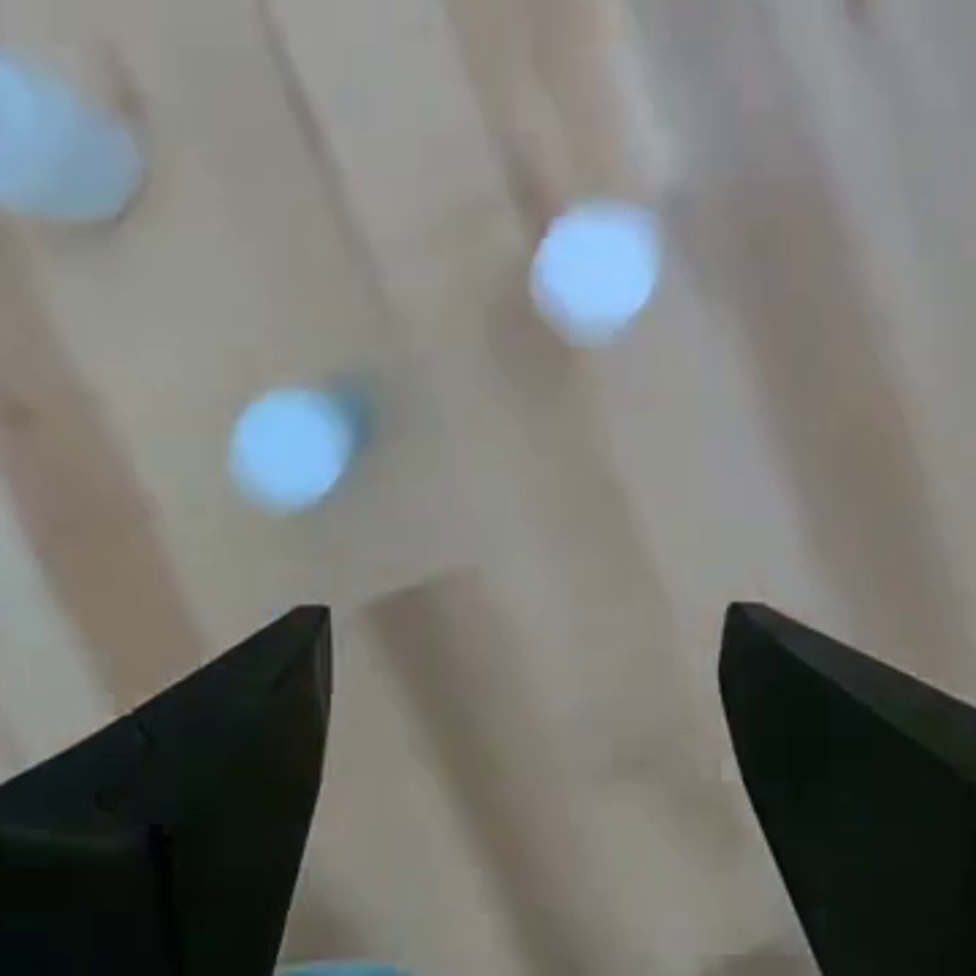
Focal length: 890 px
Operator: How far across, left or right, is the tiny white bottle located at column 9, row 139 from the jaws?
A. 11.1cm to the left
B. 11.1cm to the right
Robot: A.
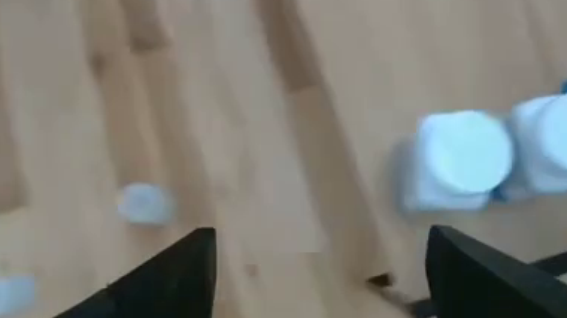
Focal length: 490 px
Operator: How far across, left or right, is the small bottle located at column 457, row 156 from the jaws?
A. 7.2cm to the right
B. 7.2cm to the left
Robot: A.
